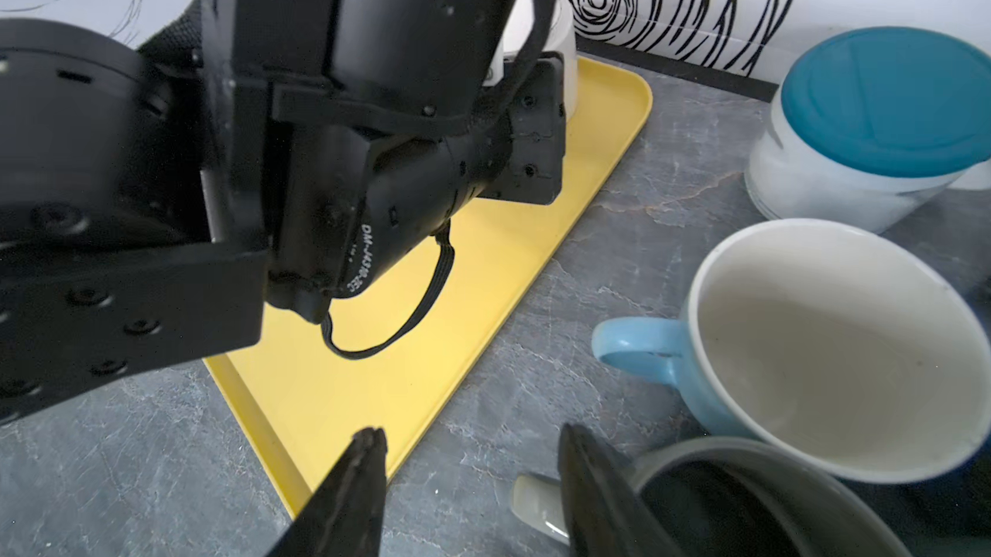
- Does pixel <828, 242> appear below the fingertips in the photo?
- No
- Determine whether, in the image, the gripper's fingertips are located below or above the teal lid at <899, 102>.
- Below
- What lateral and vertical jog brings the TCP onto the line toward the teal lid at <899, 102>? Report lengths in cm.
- Right by 20.3 centimetres, then up by 5.1 centimetres
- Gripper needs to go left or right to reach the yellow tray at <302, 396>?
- Left
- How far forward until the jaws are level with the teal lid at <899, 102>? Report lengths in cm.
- ~12.4 centimetres
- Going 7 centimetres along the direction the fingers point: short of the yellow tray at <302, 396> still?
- Yes
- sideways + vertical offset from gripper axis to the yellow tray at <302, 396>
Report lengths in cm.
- Left by 12.0 centimetres, then down by 14.9 centimetres
